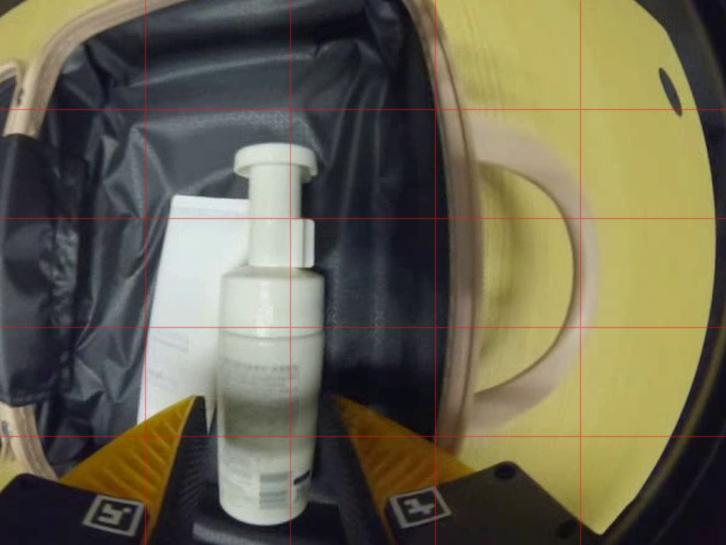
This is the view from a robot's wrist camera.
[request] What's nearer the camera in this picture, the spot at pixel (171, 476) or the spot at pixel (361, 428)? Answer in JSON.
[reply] {"value": "spot at pixel (171, 476)"}
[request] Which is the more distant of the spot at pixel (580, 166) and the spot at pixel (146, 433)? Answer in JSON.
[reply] {"value": "spot at pixel (580, 166)"}
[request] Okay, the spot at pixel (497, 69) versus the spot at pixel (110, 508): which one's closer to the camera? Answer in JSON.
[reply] {"value": "spot at pixel (110, 508)"}
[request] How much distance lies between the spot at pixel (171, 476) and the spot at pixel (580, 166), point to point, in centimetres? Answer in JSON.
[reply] {"value_cm": 24.4}
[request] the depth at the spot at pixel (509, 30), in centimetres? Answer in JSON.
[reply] {"value_cm": 20.9}
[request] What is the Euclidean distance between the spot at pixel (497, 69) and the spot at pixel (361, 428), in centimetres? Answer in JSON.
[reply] {"value_cm": 22.4}
